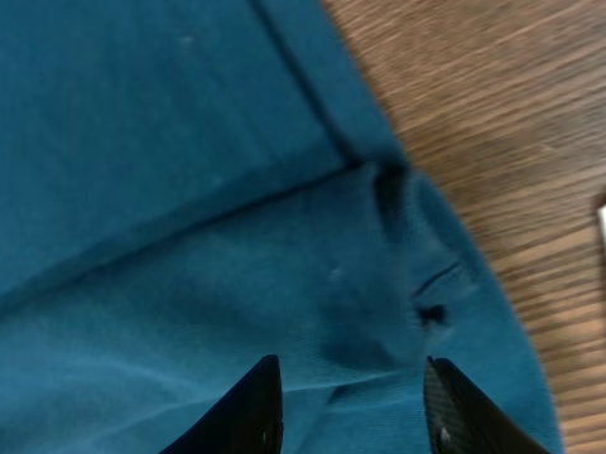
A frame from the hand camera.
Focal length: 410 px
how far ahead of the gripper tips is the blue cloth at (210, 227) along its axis 44 millimetres along the approach axis.
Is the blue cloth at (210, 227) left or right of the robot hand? The answer is left.
